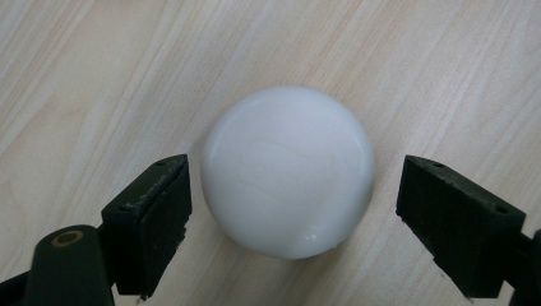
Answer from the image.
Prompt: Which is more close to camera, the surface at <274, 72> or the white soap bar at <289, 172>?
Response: the white soap bar at <289, 172>

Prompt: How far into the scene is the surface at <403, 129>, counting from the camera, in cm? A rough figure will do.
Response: 13 centimeters

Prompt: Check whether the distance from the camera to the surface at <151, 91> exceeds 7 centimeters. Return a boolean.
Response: true

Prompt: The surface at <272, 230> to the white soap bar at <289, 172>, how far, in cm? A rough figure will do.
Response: 2 centimeters

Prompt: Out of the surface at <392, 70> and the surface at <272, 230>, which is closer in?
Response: the surface at <272, 230>

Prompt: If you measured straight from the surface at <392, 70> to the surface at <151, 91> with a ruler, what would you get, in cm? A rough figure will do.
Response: 12 centimeters

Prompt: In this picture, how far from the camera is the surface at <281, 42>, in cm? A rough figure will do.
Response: 13 centimeters

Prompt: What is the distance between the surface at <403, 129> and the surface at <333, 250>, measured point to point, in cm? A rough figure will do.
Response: 7 centimeters

